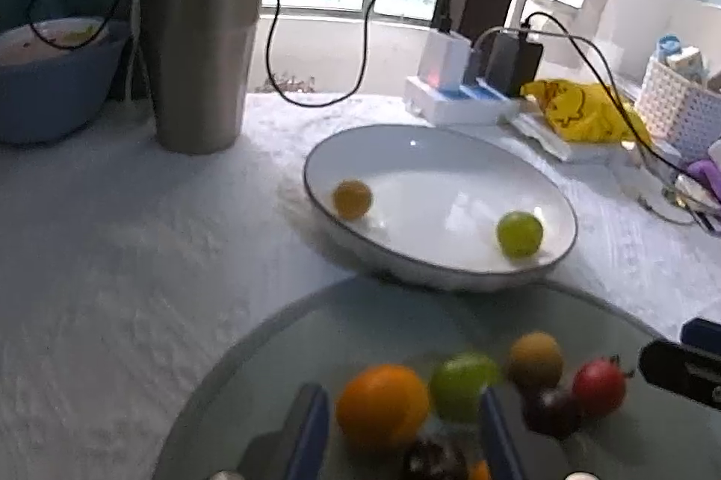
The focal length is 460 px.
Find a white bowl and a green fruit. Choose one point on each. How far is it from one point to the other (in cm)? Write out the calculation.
White bowl: pixel (456, 162), depth ≈ 34.6 cm
Green fruit: pixel (519, 234), depth ≈ 26.5 cm
Offset across the image ≈ 7.1 cm
Depth offset = 34.6 - 26.5 = 8.1 cm
Total distance = √(offset across the image² + depth offset²) = √(7.1² + 8.1²) = 10.8 cm
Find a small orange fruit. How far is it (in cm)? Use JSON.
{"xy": [353, 199], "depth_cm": 26.2}
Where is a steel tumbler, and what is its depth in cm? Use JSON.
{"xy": [202, 42], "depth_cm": 25.4}
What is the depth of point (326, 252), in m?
0.262
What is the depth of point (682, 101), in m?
0.427
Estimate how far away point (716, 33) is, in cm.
117.1
